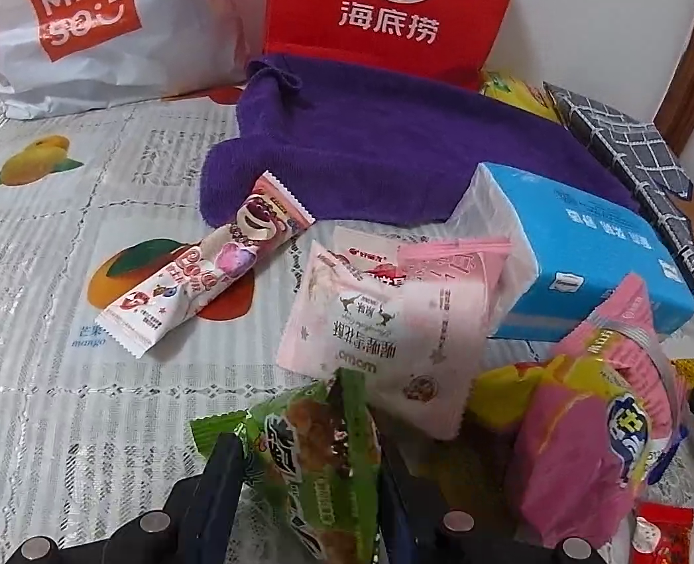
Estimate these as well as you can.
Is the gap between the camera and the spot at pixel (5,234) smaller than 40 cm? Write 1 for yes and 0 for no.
1

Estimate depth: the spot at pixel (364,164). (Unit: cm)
22 cm.

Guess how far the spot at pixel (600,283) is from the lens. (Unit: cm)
17 cm.

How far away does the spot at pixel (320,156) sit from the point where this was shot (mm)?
217 mm.

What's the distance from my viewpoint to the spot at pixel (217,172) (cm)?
21 cm.

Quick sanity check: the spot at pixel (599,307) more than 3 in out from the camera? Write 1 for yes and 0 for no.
1

